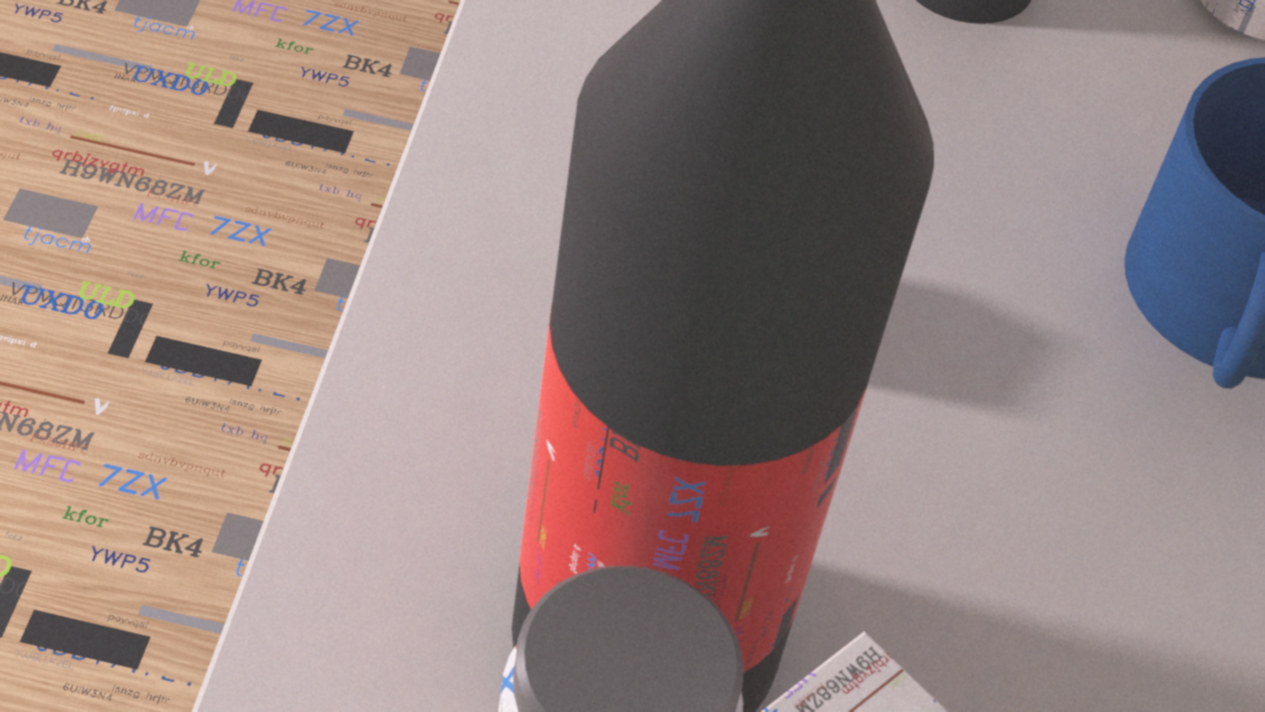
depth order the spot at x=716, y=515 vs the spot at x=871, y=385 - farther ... spot at x=871, y=385
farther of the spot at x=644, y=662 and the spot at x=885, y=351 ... spot at x=885, y=351
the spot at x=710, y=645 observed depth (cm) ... 54.9
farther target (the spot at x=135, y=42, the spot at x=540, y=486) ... spot at x=135, y=42
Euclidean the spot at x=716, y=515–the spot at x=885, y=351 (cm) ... 23.1
